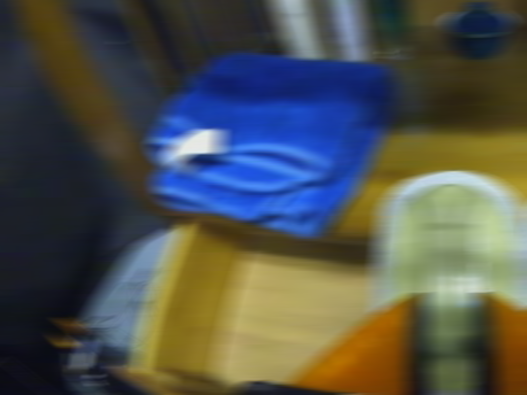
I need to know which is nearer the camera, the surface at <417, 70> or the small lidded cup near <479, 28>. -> the small lidded cup near <479, 28>
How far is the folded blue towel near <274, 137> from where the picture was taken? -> roughly 0.277 metres
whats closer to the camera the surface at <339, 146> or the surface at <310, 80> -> the surface at <339, 146>
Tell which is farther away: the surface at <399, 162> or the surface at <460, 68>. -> the surface at <460, 68>
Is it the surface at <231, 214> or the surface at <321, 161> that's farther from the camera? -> the surface at <231, 214>
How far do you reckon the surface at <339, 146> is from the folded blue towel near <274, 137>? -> roughly 0.049 metres
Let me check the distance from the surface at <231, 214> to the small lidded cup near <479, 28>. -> roughly 0.310 metres
